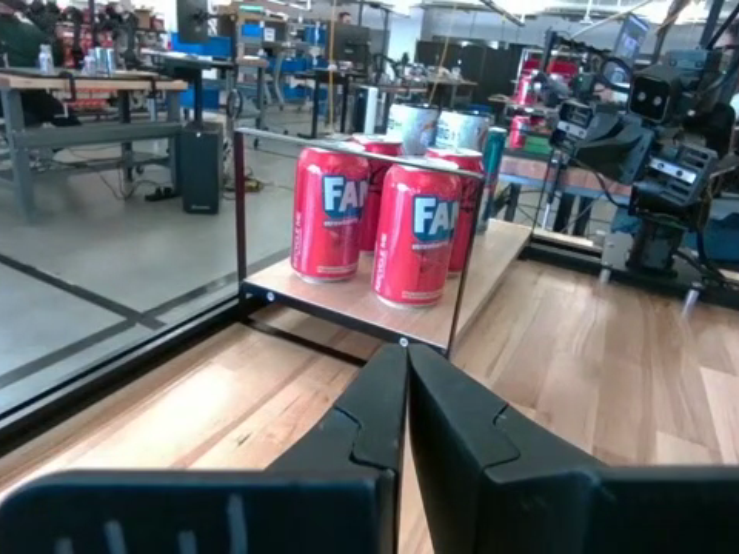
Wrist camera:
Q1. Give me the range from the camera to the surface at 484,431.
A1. about 66 millimeters

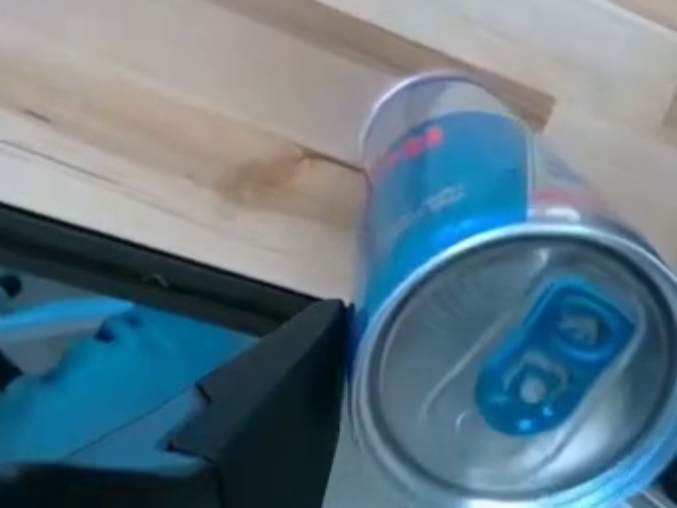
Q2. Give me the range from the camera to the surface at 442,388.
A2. about 97 millimeters

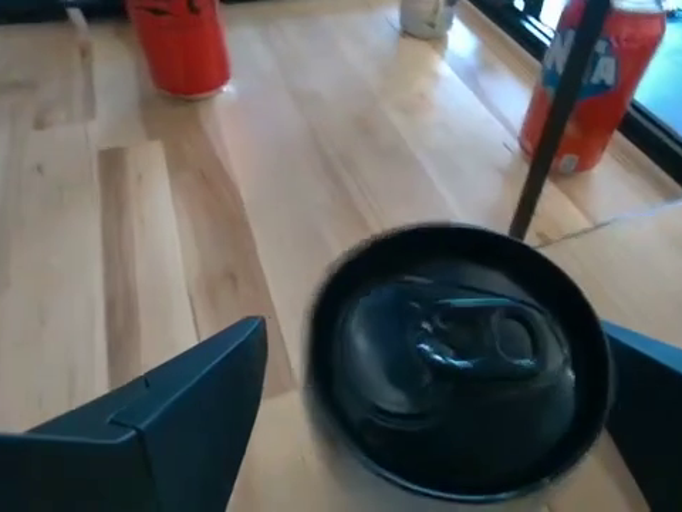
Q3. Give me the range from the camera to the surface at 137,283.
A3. about 283 millimeters

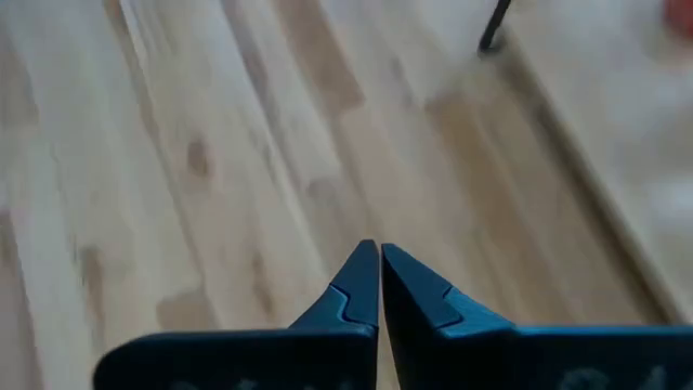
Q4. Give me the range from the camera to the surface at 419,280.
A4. about 77 millimeters

